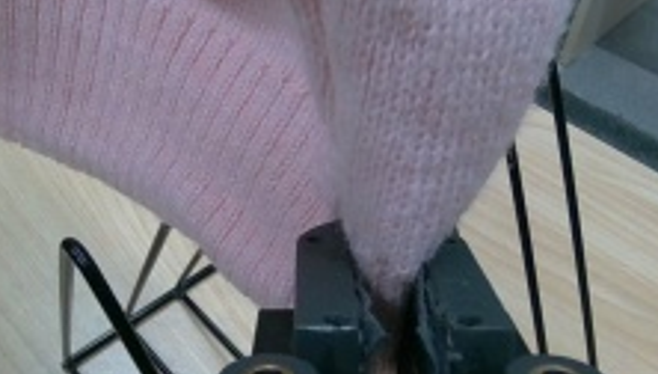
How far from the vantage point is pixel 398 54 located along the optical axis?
0.257 feet

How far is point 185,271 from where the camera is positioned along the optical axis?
0.330m

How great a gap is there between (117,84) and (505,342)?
111mm

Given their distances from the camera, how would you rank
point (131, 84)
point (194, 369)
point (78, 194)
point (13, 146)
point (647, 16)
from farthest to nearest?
point (647, 16) → point (13, 146) → point (78, 194) → point (194, 369) → point (131, 84)

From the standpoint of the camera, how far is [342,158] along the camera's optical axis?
0.092 m

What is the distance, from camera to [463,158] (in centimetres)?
8.5

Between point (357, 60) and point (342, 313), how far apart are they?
0.104 feet

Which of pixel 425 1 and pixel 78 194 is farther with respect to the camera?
pixel 78 194

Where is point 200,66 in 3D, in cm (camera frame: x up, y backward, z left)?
(2.5, -13.9, 2.7)

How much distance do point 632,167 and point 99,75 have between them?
351 mm

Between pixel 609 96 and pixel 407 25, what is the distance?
1.461m

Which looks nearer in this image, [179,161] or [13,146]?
[179,161]

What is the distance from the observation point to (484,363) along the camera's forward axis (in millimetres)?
77

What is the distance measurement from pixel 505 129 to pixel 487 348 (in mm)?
28

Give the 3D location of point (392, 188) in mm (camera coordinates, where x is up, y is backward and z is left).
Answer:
(0, -88, -9)

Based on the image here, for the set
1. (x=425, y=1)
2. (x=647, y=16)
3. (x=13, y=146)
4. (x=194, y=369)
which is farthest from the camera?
(x=647, y=16)

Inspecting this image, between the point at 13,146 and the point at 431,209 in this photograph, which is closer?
the point at 431,209

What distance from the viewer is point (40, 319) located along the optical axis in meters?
0.311

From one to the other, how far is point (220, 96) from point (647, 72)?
5.027 feet

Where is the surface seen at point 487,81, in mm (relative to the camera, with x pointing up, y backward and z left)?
(13, -79, -19)

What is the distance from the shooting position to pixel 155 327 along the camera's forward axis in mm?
310

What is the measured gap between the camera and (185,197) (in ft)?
0.526

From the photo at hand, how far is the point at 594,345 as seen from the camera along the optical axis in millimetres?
304
